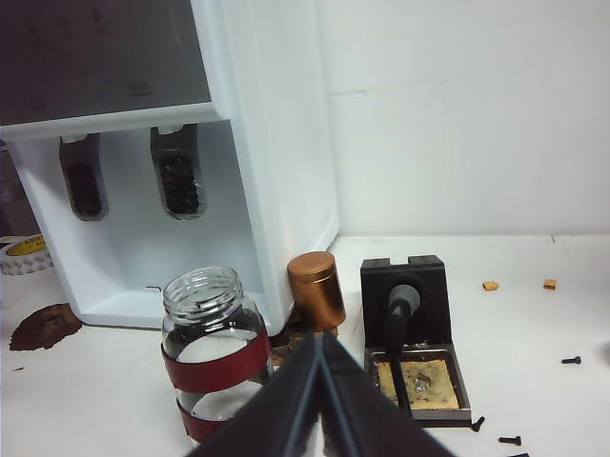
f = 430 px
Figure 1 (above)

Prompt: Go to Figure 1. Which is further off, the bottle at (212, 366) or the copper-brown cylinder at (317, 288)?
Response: copper-brown cylinder

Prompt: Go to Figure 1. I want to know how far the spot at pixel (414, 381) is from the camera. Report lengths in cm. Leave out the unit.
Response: 33.3

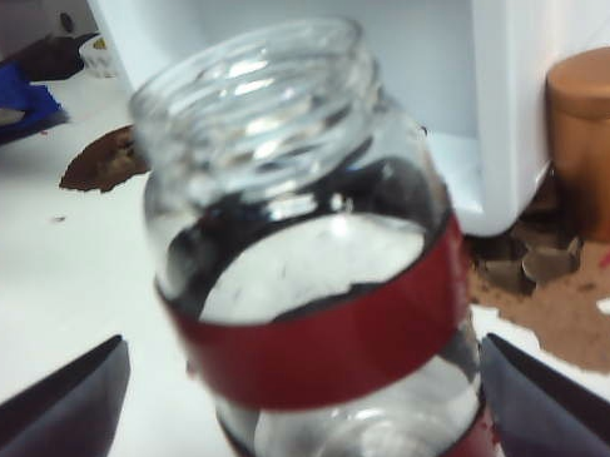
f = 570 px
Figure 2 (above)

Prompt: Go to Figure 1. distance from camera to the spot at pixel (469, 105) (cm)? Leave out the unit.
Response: 51.6

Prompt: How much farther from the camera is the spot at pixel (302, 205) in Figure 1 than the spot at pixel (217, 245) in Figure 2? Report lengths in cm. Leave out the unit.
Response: 36.4

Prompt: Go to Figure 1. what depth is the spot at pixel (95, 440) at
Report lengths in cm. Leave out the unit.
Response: 32.8

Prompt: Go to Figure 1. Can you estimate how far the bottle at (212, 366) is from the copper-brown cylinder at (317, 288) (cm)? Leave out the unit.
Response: 17.3

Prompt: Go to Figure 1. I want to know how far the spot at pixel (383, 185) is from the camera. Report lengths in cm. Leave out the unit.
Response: 58.3

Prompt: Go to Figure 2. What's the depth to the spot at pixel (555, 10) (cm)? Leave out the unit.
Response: 21.7

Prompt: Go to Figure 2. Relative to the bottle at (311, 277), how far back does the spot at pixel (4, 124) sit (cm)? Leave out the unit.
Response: 38.2

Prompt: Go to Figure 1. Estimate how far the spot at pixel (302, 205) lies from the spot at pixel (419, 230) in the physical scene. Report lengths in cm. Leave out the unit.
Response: 20.7

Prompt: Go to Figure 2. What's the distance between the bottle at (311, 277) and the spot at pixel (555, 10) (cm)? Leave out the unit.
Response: 18.1

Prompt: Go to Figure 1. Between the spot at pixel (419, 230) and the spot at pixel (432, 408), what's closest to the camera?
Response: spot at pixel (432, 408)

